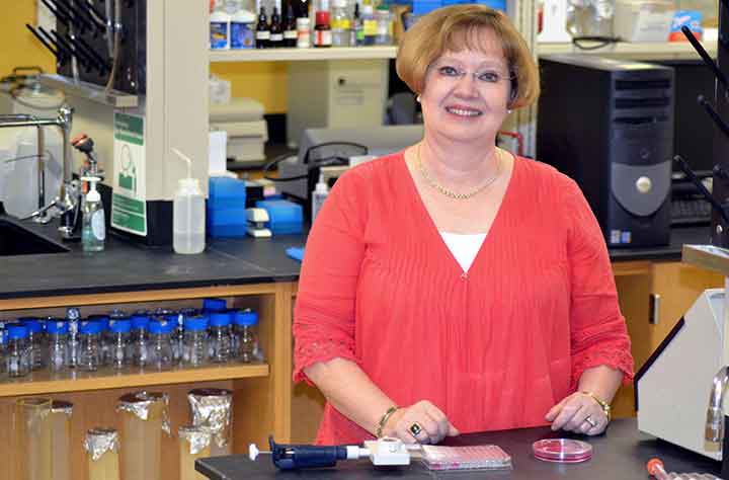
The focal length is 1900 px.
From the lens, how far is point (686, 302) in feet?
16.8

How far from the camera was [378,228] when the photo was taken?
3504mm

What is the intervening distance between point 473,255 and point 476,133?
8.9 inches

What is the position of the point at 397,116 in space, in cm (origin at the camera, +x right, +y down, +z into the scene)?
(16, -58, 901)

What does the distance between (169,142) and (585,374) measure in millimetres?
1753

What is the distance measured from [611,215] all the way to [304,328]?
6.09 feet

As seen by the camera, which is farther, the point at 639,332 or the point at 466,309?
the point at 639,332

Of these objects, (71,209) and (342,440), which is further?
(71,209)

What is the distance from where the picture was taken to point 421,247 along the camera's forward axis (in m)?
3.49

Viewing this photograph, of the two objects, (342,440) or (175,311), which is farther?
(175,311)

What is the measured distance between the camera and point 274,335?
467 cm

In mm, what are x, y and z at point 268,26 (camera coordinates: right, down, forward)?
(-274, -610, 5439)

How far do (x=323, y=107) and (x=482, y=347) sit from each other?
5.85 m

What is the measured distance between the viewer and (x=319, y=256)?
3.48 metres

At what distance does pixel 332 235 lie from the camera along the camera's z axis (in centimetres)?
349

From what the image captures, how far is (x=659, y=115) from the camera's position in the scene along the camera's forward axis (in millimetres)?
5135

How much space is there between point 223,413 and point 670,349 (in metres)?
1.91

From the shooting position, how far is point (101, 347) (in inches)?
182

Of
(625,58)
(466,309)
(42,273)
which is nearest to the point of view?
(466,309)

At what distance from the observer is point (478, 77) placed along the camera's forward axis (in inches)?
138

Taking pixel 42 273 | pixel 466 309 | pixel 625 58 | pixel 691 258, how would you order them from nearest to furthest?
pixel 691 258 → pixel 466 309 → pixel 42 273 → pixel 625 58

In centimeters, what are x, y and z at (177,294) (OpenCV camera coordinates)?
(-44, 13, 451)

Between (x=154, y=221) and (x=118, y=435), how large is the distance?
0.61 metres
